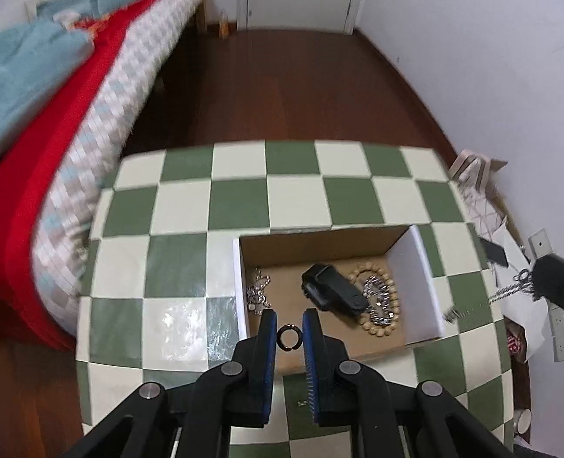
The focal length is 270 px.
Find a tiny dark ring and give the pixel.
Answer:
[287, 336]

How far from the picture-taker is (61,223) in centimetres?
29.0

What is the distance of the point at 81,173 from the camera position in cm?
34.1

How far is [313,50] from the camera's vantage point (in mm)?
1497

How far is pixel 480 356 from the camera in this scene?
0.817ft

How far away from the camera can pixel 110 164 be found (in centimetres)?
40.0

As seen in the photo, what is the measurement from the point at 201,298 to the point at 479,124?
3.757 ft

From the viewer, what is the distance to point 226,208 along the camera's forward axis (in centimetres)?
32.7

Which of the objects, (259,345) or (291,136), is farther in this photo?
(291,136)

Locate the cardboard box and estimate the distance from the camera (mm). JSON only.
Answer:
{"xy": [419, 281], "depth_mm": 238}

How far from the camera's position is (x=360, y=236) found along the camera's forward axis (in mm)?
259

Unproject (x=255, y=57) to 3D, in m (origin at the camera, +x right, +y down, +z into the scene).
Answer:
(-0.163, -1.049, 1.385)

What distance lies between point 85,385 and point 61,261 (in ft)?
0.55

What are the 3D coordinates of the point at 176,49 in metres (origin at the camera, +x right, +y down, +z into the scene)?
(-0.738, -1.267, 1.453)

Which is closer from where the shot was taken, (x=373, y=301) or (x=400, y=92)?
(x=373, y=301)

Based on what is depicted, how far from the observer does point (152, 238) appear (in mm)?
301

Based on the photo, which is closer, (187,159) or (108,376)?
(108,376)

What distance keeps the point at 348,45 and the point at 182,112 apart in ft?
4.57

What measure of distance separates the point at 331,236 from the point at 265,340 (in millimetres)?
170
